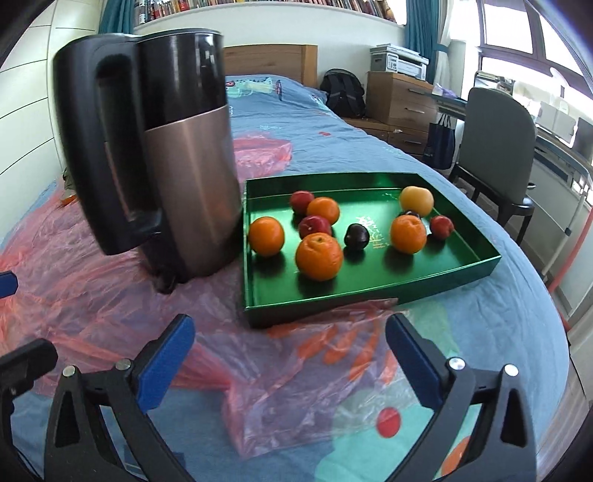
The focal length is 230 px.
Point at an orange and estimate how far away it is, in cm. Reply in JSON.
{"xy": [318, 256], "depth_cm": 19.7}
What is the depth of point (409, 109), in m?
1.31
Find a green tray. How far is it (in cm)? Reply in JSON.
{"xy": [277, 293], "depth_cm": 20.6}
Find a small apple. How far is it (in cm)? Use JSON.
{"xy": [311, 225], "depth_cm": 23.5}
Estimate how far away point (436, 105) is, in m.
1.05
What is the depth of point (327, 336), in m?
0.15
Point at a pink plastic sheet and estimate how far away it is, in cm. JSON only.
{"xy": [285, 379], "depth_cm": 14.0}
